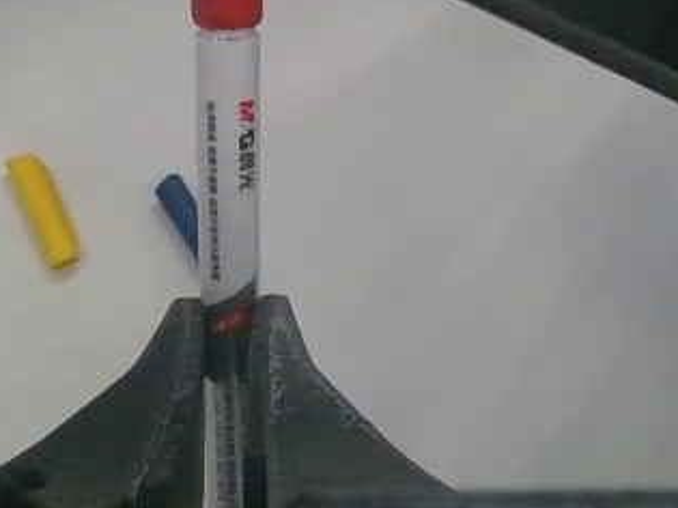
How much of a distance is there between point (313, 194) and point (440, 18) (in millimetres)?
140

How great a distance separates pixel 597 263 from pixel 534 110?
85 mm

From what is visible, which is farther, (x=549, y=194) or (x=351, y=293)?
(x=549, y=194)

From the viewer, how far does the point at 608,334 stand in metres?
0.41

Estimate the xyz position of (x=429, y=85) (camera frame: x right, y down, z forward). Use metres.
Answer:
(0.044, -0.083, 0.408)

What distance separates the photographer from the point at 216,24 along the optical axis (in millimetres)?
111

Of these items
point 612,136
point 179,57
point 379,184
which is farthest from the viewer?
point 612,136

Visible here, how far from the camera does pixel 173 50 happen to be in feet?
1.12

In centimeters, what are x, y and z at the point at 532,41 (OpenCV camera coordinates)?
(10.6, -11.7, 45.8)

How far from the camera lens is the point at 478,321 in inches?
14.58

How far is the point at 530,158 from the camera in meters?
0.42

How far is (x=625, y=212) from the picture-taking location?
44.4 cm

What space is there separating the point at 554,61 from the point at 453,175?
0.12m

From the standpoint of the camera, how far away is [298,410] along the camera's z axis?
0.317 feet

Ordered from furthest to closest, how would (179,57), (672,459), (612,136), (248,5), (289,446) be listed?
(612,136) > (672,459) > (179,57) > (248,5) > (289,446)

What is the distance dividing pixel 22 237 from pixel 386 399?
150mm

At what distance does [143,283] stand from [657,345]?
255mm

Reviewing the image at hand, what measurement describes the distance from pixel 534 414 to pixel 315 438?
0.29 m

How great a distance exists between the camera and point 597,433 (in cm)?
38.0

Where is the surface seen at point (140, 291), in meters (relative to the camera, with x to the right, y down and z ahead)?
(-0.071, 0.013, 0.300)

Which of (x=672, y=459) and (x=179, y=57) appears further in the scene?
(x=672, y=459)

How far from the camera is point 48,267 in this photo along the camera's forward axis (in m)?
0.29

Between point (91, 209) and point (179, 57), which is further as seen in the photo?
point (179, 57)
